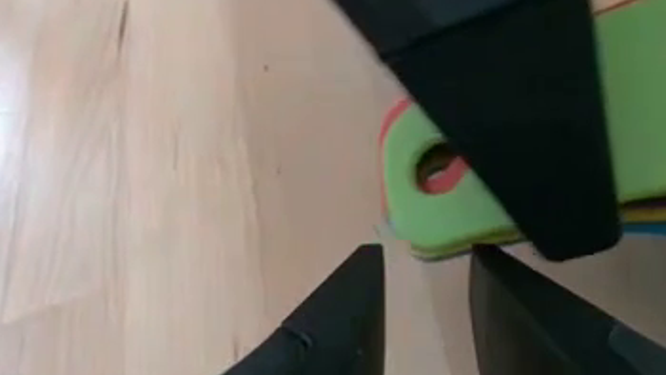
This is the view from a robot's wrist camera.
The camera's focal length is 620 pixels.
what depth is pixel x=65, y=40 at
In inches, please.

10.8 inches

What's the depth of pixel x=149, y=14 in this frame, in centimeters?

26.4 centimeters

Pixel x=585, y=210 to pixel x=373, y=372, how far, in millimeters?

36 millimeters

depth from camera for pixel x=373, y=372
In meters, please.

0.076 meters

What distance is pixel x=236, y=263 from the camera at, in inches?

7.4 inches

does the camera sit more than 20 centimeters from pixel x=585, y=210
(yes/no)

no

